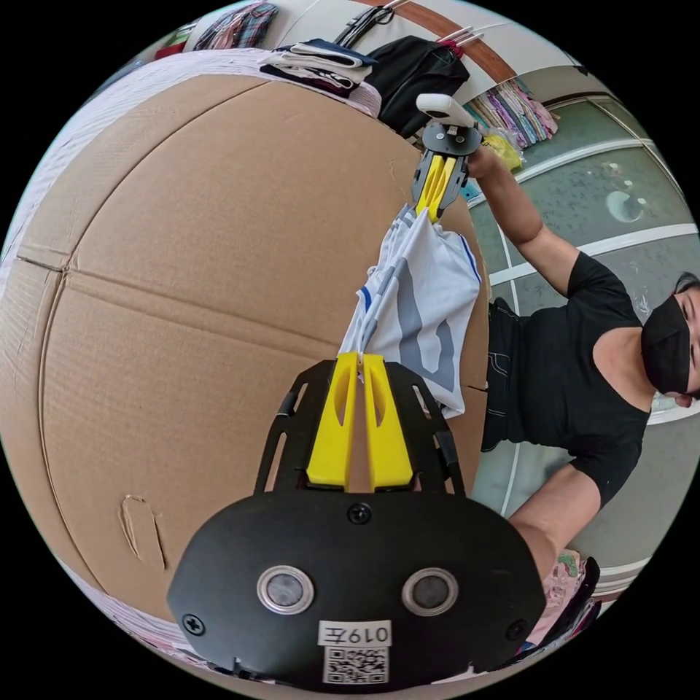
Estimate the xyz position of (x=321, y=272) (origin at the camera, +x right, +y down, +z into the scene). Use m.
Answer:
(-0.042, -0.108, 0.249)

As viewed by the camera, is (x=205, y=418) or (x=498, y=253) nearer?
(x=205, y=418)

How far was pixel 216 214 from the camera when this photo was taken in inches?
6.90

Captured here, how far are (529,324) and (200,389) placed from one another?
2.498 feet

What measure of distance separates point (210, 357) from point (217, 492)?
0.143 meters

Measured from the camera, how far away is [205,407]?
6.53 inches

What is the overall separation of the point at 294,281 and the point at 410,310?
0.176m

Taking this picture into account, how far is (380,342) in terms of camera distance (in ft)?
0.869

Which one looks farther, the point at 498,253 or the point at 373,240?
the point at 498,253

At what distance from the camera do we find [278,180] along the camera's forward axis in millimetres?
220

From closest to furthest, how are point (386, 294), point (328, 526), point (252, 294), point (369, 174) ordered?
point (328, 526) → point (252, 294) → point (386, 294) → point (369, 174)

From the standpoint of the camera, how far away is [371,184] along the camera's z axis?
12.61 inches

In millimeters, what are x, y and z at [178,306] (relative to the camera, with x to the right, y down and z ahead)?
(-173, -49, 155)

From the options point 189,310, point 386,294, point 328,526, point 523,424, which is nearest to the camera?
point 328,526

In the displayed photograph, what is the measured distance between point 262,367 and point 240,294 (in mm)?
81

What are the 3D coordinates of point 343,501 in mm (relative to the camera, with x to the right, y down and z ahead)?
(-3, 41, 50)

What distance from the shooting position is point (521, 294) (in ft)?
4.072

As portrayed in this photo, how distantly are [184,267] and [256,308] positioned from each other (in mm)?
93

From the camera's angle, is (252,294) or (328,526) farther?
(252,294)

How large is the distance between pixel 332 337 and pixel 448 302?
0.246 metres

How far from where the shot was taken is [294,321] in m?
0.226

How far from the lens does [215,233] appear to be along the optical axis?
176 millimetres

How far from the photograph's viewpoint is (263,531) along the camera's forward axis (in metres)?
0.040
